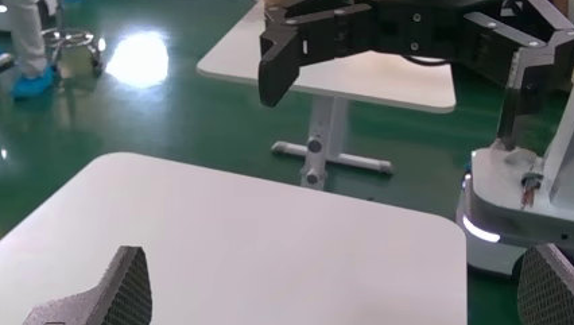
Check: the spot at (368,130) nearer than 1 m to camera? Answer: No
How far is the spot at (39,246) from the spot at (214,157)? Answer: 1743 mm
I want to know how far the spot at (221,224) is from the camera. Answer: 808 mm
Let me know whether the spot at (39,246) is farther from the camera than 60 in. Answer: No
